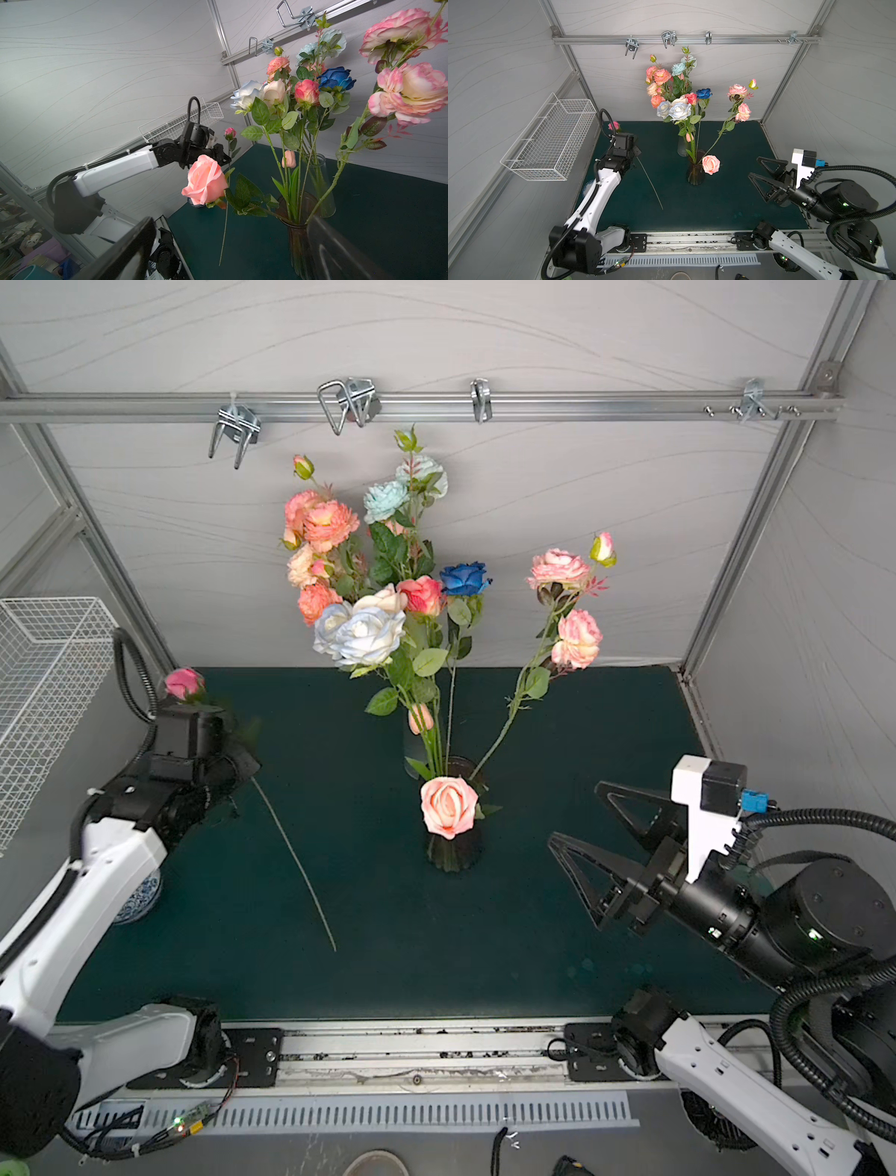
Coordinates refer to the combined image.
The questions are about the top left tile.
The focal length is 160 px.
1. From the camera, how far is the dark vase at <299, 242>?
36.9 cm
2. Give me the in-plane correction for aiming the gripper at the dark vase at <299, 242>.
16.5 cm right, 28.4 cm down
